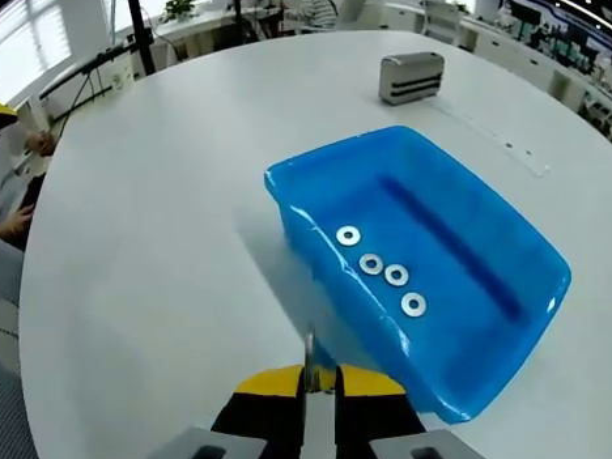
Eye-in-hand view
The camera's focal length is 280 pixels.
The camera sees the point at column 471, row 360 at a depth of 128 mm.
Relative to the camera, the point at column 111, row 98 sits at a depth of 459 mm.
Measured point to point, the point at column 111, row 98 and the point at column 161, row 62 are 1576 mm apart.
The point at column 502, row 279 has a depth from the camera of 152 mm.
Looking at the point at column 86, row 233 and the point at column 161, row 62, what sits nearer the lens is the point at column 86, row 233.
